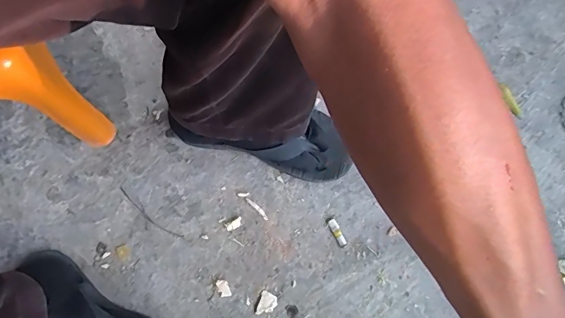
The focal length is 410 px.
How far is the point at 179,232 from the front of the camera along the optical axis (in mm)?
610

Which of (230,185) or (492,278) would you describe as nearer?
(492,278)

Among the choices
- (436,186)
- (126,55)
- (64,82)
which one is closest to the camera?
(436,186)

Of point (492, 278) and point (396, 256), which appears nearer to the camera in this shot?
point (492, 278)

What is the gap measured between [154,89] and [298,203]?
12.56 inches

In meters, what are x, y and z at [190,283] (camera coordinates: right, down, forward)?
(-0.131, 0.176, 0.586)

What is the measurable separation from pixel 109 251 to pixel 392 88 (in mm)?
557

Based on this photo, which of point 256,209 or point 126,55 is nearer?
point 256,209

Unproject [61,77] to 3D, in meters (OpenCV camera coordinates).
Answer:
(-0.293, -0.108, 0.548)

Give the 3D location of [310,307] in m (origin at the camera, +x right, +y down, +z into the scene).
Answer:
(0.039, 0.207, 0.575)

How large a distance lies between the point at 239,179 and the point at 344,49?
0.486 metres

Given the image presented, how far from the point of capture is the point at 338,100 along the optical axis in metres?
0.191

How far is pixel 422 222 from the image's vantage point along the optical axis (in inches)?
7.23

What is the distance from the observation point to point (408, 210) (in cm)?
18.7

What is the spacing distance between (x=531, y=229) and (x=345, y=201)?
456 millimetres

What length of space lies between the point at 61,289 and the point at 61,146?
0.762 feet

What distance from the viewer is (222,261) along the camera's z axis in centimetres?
59.8

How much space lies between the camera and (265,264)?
1.962ft

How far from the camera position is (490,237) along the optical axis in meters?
0.177

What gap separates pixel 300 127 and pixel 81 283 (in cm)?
36.4

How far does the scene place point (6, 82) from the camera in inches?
19.33

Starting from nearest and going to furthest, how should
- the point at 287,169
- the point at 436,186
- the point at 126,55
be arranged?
the point at 436,186 < the point at 287,169 < the point at 126,55

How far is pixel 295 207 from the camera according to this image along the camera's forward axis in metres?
0.630
